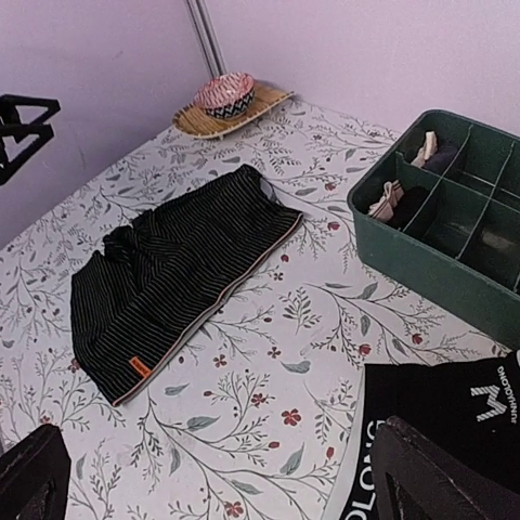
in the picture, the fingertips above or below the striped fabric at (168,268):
below
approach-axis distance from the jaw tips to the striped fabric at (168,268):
13 in
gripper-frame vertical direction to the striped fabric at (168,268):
down
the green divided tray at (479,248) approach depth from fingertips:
9 in
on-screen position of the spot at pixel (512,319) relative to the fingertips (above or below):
above
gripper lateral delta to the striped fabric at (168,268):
2 in to the left
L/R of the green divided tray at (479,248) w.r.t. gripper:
right
